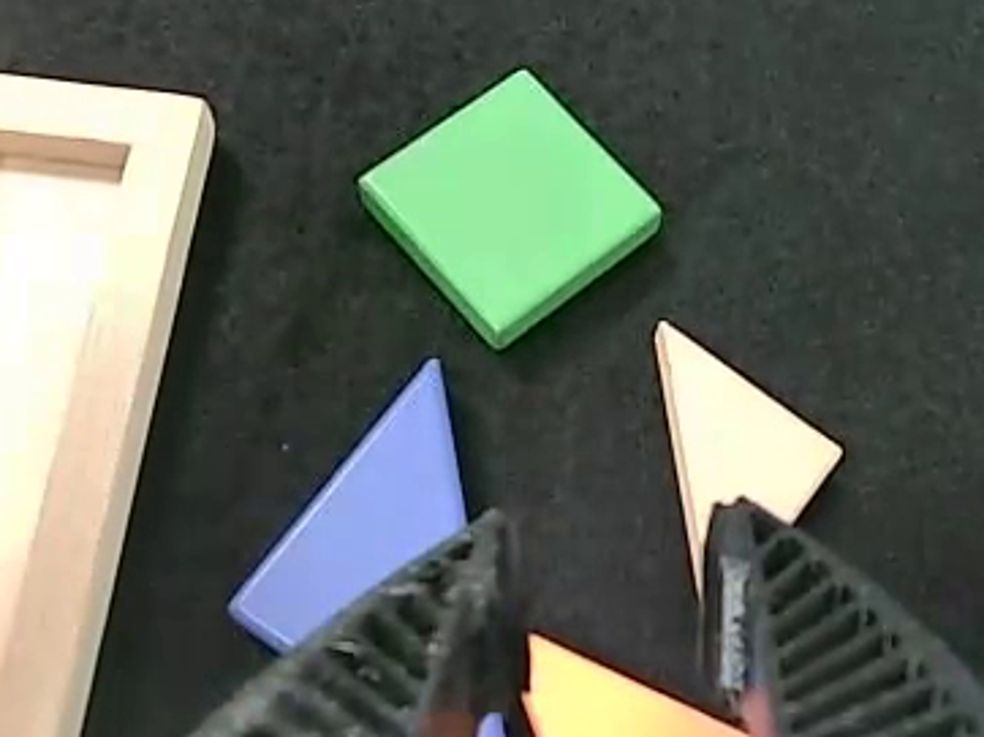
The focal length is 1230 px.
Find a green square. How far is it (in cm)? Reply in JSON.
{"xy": [506, 202], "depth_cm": 19.7}
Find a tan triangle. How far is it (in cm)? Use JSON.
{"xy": [740, 447], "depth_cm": 18.8}
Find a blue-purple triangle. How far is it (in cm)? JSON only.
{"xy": [384, 509], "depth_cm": 17.8}
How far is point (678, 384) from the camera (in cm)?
19.1
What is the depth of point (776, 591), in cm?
12.1
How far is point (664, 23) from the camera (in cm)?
22.5
